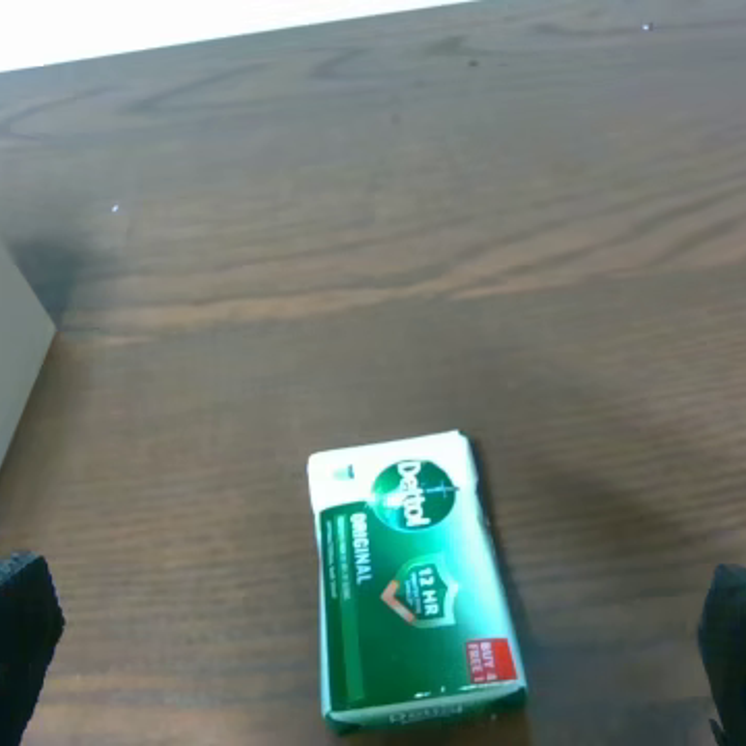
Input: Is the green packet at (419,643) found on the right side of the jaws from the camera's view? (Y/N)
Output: Y.
